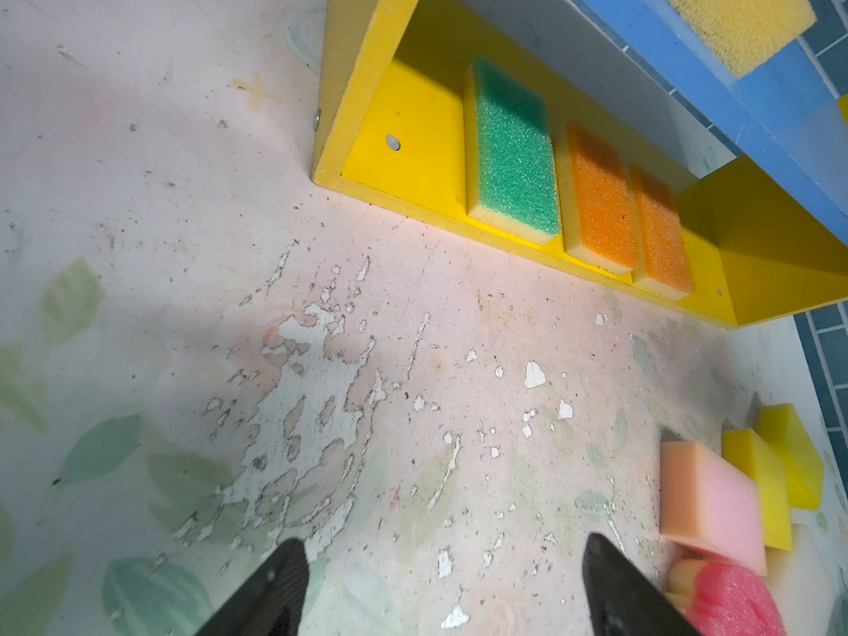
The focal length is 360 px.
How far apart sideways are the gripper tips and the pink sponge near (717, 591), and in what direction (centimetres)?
Something like 19.5 centimetres right.
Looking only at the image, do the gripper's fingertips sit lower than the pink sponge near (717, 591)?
No.
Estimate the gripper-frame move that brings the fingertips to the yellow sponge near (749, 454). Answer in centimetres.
Measured from the fingertips in the tool frame, the yellow sponge near (749, 454) lies 29.7 centimetres right, 15.7 centimetres down and 20.1 centimetres forward.
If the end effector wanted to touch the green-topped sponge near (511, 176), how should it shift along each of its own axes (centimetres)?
You'd move 4.9 centimetres right, 7.0 centimetres up and 20.2 centimetres forward.
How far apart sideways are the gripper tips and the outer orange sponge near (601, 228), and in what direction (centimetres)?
Something like 12.9 centimetres right.
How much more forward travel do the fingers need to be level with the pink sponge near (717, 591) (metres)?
0.090 metres ahead.
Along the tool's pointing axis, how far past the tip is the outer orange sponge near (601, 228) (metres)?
Something like 0.231 metres.
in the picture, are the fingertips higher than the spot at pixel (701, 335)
No.
